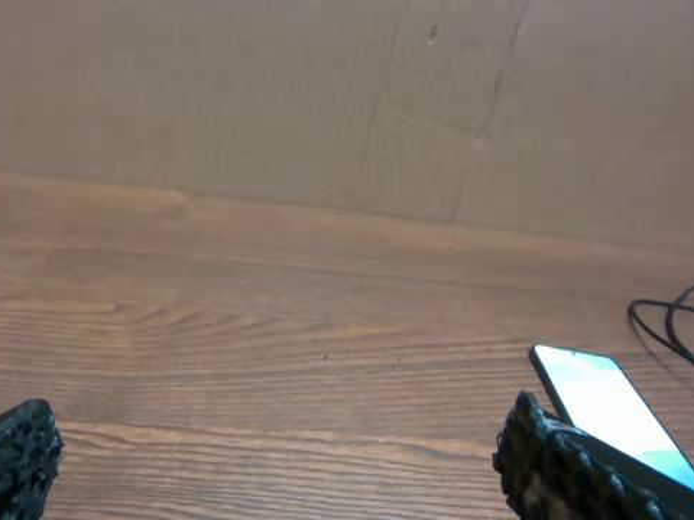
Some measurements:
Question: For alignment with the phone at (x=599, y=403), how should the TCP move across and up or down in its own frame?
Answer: Right by 24 cm; down by 19 cm.

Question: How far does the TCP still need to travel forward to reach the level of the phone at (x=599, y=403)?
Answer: 21 cm.

